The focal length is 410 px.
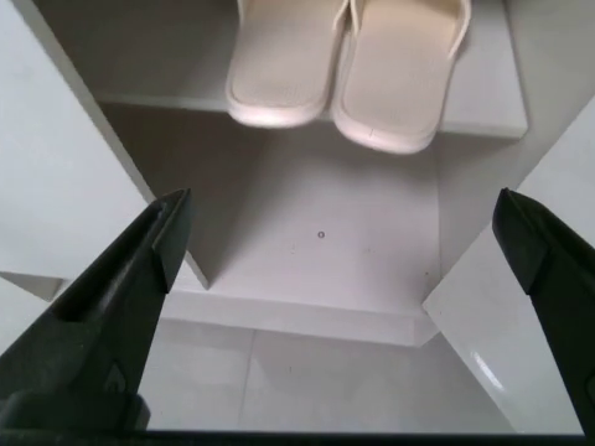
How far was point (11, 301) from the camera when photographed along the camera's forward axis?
52.7 centimetres

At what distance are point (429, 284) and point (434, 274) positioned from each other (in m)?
0.01

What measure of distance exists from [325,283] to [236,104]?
203 millimetres

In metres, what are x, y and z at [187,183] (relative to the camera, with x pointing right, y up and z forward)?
(-0.115, 0.042, 0.437)

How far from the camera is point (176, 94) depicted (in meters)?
0.27

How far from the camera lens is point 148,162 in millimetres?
464

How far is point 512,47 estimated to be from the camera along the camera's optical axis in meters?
0.26

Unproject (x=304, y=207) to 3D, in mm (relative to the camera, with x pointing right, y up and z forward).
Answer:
(8, 16, 414)

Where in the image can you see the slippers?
(346, 62)

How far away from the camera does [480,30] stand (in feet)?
0.88

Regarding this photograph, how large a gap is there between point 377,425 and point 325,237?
221 mm

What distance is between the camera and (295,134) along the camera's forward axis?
1.478ft

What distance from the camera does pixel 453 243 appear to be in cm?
36.7

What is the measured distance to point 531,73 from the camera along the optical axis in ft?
0.82
